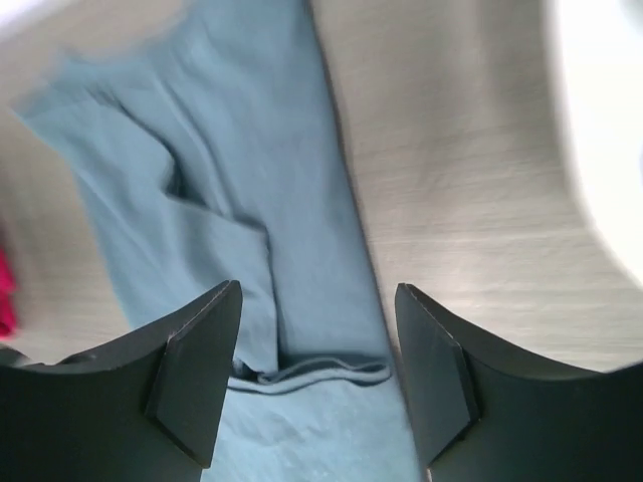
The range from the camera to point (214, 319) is 11.1 centimetres.
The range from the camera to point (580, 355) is 20.5 centimetres.
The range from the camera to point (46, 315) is 41.5 centimetres.
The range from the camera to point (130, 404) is 6.4 centimetres.
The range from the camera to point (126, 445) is 6.7 centimetres.
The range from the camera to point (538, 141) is 18.4 centimetres.
